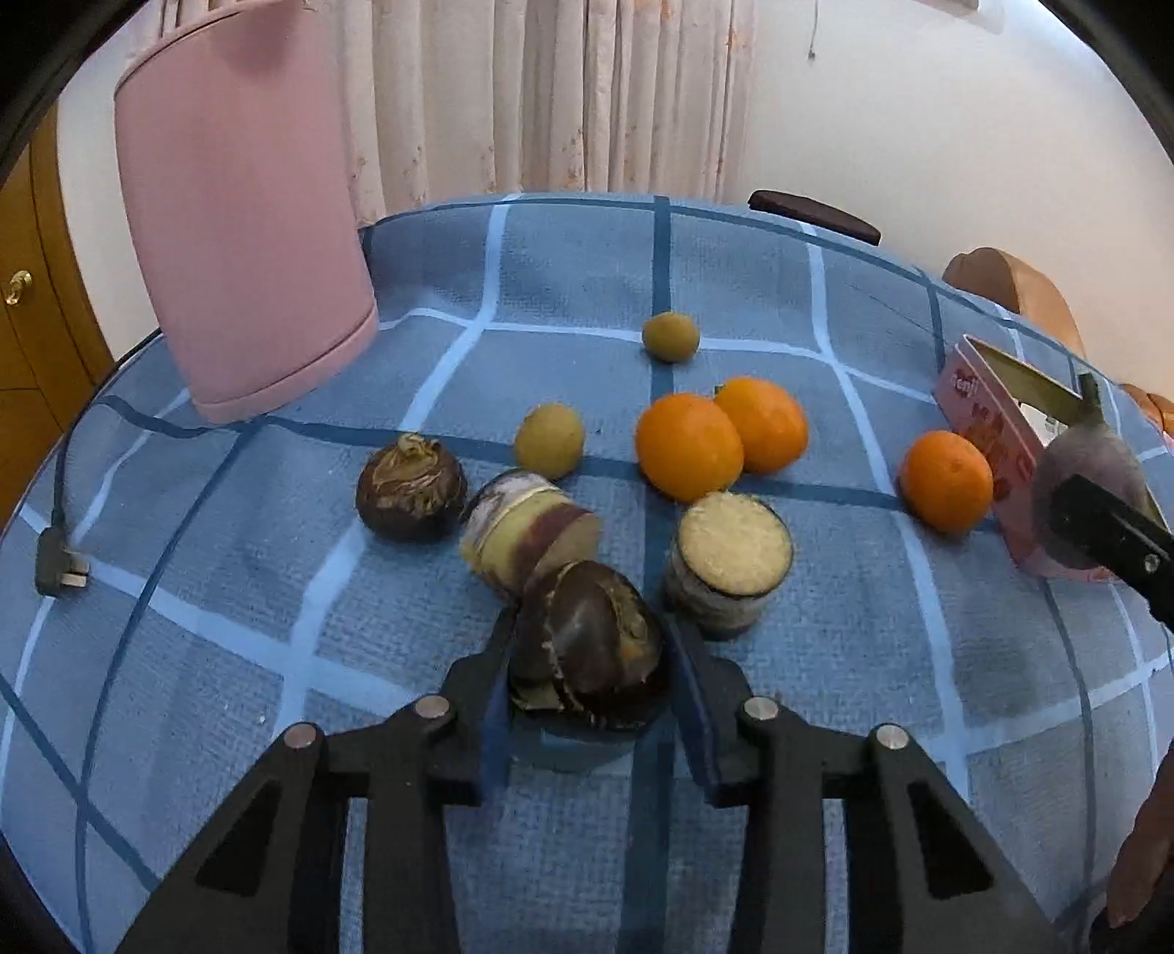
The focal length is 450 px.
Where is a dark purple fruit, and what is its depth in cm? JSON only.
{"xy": [588, 657], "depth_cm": 9.2}
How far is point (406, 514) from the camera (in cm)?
13.2
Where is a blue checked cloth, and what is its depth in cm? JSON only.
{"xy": [242, 607], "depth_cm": 11.7}
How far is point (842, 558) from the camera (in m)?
0.144
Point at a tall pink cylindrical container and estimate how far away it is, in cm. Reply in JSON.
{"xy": [279, 306], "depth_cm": 16.6}
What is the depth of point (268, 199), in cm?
12.9
